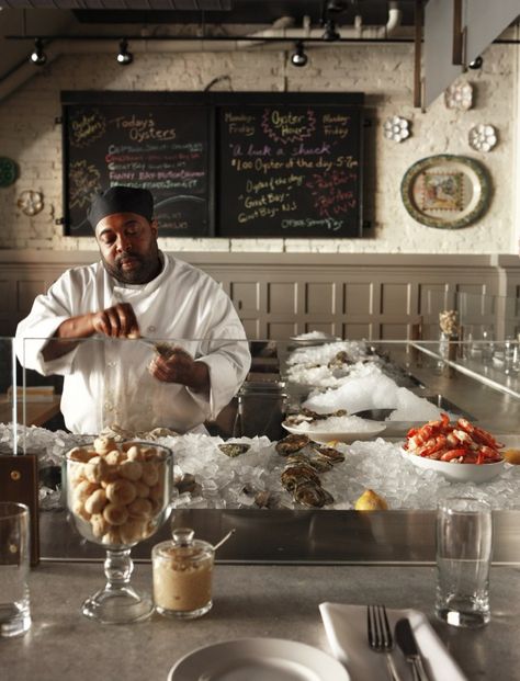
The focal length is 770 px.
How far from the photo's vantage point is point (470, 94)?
258 inches

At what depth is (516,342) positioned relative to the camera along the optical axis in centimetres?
155

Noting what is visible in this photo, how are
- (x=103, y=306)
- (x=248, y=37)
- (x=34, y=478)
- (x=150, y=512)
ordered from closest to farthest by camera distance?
1. (x=150, y=512)
2. (x=34, y=478)
3. (x=103, y=306)
4. (x=248, y=37)

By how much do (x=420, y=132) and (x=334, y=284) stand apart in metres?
1.50

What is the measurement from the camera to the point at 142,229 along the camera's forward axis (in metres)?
2.60

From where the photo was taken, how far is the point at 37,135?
6.61 meters

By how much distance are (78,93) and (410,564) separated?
240 inches

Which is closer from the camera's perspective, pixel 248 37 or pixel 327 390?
pixel 327 390

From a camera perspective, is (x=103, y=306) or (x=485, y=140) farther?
(x=485, y=140)

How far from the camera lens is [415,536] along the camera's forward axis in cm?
126

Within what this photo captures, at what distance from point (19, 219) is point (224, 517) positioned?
232 inches

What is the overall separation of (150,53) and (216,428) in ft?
19.3

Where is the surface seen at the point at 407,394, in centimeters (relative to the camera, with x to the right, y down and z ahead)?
(33, 12, 171)

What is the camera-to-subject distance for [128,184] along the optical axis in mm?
6609

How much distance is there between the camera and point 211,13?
625cm

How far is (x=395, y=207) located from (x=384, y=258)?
46 centimetres

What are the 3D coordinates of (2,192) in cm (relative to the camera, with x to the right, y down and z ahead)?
(-221, -127, 664)

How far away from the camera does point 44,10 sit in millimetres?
6176

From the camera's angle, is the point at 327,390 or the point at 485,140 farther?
the point at 485,140

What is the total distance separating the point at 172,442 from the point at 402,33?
6070mm

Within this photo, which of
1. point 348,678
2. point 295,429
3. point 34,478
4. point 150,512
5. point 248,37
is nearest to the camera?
point 348,678

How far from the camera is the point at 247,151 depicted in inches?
259

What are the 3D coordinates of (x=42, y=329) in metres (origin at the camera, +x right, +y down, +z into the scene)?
(-0.54, -0.03, 1.91)
